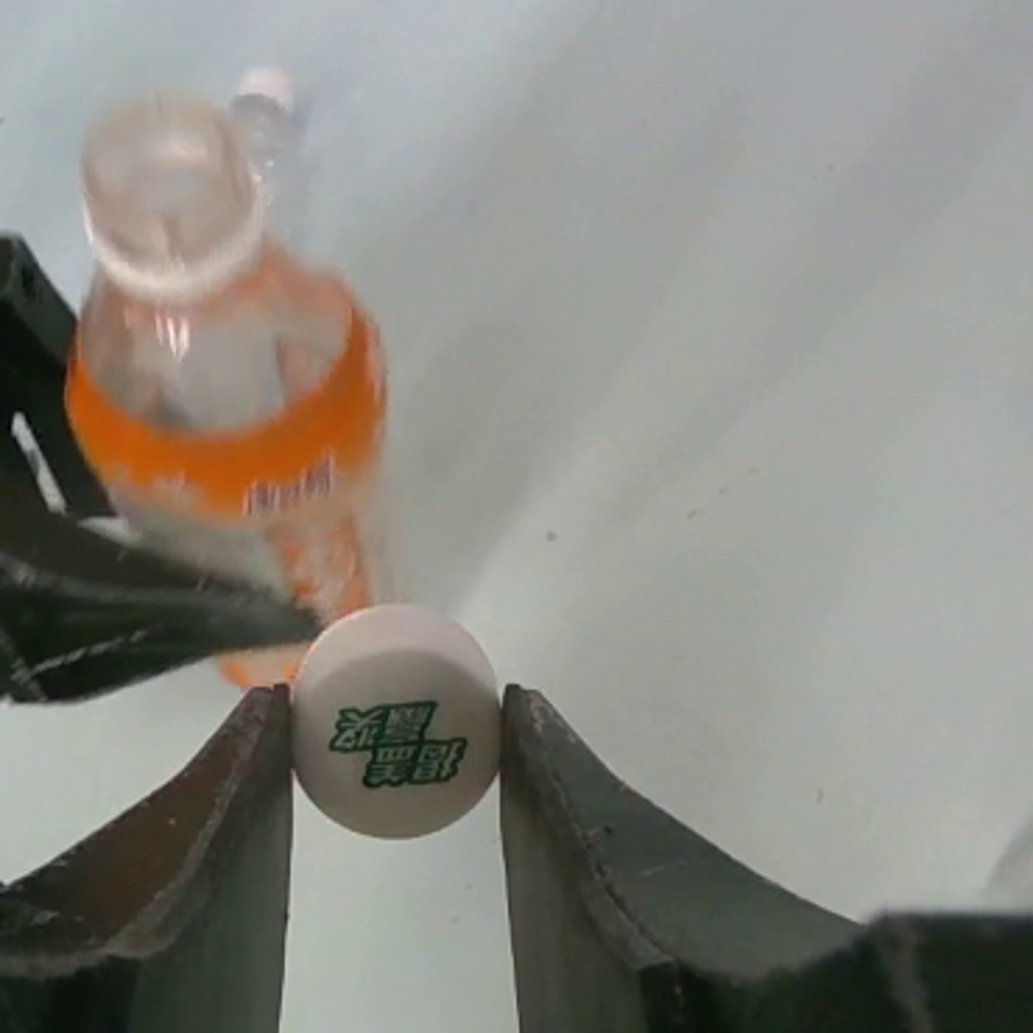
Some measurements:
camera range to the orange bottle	207mm
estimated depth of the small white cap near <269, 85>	563mm
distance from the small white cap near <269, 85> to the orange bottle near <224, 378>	419mm
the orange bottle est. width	64mm
